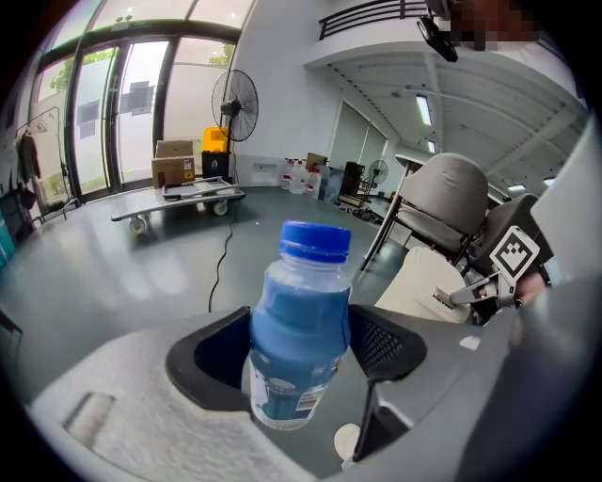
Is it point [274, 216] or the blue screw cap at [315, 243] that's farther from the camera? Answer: Point [274, 216].
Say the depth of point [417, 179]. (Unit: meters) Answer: 0.528 m.
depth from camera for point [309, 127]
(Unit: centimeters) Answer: 245.5 cm.
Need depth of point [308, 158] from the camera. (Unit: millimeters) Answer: 2854 mm.
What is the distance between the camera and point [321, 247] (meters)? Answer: 0.073 m.
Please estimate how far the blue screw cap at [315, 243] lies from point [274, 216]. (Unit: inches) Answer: 53.5 in.
